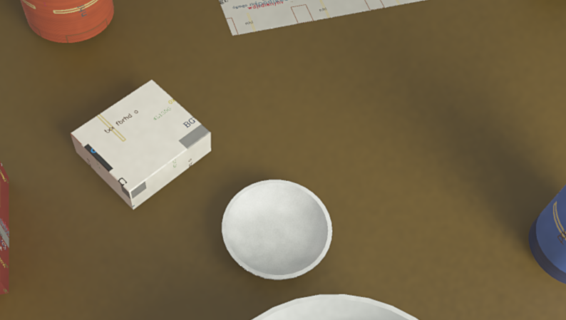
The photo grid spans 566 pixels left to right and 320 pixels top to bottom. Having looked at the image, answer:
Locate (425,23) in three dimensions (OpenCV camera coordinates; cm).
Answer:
(14.2, -13.7, 65.6)

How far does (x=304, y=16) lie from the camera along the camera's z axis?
647 millimetres

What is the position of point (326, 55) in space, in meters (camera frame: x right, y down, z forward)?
(0.042, -0.099, 0.623)

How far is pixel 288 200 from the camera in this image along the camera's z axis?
52.3 centimetres

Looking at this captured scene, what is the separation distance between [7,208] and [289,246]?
219mm

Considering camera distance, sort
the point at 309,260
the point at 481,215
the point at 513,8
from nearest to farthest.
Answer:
the point at 309,260 → the point at 481,215 → the point at 513,8

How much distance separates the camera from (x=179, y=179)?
537mm

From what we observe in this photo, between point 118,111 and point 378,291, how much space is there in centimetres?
25.1

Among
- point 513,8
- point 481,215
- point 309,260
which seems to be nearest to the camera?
point 309,260

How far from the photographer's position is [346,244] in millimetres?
518

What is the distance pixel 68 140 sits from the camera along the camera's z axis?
548mm

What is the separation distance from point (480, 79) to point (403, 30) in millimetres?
90

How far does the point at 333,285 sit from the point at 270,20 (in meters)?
0.277

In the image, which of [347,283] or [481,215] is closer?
[347,283]

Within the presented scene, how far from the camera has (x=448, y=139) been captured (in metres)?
0.581

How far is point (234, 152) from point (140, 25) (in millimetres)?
168

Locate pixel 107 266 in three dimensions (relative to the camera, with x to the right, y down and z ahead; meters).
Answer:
(-0.131, 0.080, 0.492)

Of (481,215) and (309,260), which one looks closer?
(309,260)

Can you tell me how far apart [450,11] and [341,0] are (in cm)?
11.3

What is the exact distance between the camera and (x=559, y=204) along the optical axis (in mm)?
486

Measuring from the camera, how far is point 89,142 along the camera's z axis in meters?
0.515

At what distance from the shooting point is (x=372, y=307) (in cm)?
39.6
